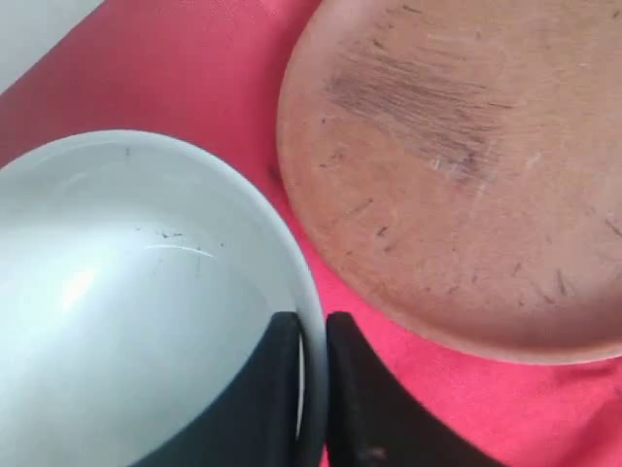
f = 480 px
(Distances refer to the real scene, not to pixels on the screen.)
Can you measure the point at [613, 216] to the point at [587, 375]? The point at [613, 216] and the point at [587, 375] sit about 4.7 cm from each other.
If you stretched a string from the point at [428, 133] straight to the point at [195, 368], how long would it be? The distance of the point at [428, 133] from the point at [195, 368] is about 10.5 cm.
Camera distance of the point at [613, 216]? The point at [613, 216] sits 14.4 cm from the camera.
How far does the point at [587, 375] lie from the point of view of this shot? Relative to the camera, the point at [587, 375] sits at a depth of 13.9 cm.
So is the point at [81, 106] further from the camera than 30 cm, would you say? nope
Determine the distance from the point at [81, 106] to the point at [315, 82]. The estimated distance from the point at [315, 82] to the point at [81, 106] is 9.3 cm.
